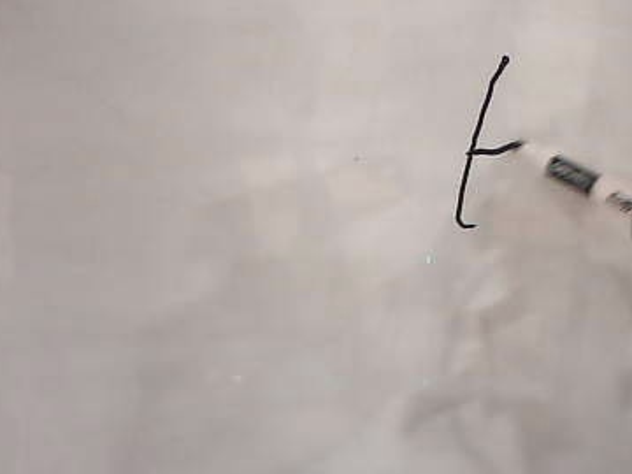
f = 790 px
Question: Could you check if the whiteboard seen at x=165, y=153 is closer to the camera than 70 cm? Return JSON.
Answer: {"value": true}

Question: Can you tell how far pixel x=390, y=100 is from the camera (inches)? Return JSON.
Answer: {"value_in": 14.6}

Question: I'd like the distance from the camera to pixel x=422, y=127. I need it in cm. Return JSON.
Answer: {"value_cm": 37.9}

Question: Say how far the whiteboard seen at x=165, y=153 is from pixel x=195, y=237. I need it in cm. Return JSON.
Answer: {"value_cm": 3.9}

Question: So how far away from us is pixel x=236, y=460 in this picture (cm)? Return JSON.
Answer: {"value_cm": 39.6}

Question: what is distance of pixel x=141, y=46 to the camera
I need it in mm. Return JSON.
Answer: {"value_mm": 334}

